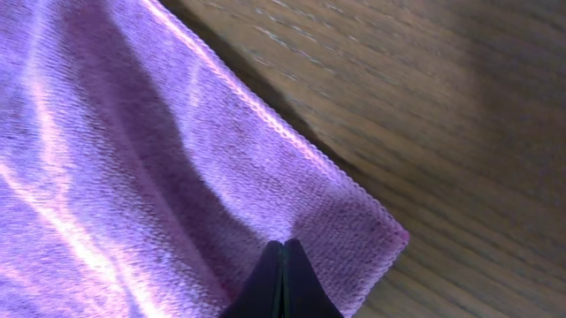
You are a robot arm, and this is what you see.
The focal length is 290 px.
Query: Q: distance between the surface at x=95, y=187 and the surface at x=394, y=135 in centimetres? Roughly is fine. Answer in a sentence.
Result: The surface at x=95, y=187 and the surface at x=394, y=135 sit about 11 cm from each other.
Query: What depth would a depth sensor at the camera report for the surface at x=394, y=135 in centimetres? Roughly is fine. Answer in a sentence.
Result: In camera coordinates, the surface at x=394, y=135 has a depth of 11 cm.
Query: How far is the surface at x=225, y=87 located from the surface at x=455, y=34 in centimetres? Roughly is fine. Answer in a sentence.
Result: The vector from the surface at x=225, y=87 to the surface at x=455, y=34 has a length of 9 cm.
Query: Camera distance of the surface at x=455, y=34 in centimetres? Roughly is fine. Answer in a sentence.
Result: Looking through the camera, the surface at x=455, y=34 is about 10 cm away.
